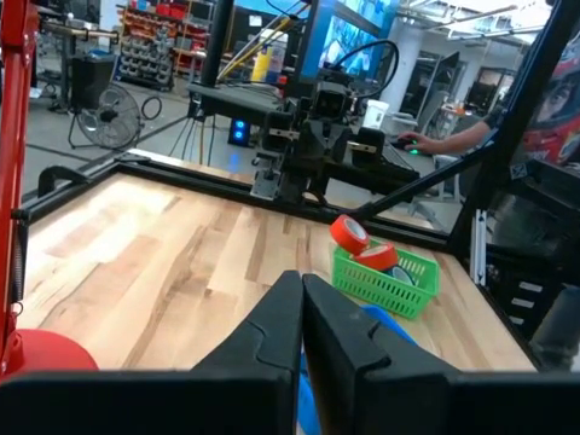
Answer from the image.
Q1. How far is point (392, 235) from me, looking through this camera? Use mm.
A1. Approx. 918 millimetres.

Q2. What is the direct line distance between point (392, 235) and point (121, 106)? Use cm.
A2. Approx. 332.3 centimetres.

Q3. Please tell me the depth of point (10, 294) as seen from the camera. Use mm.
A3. Approx. 270 millimetres.

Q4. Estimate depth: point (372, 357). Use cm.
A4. Approx. 6.2 centimetres.

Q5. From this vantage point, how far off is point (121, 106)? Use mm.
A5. Approx. 3511 millimetres.

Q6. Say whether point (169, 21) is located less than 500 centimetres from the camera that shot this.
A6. Yep.

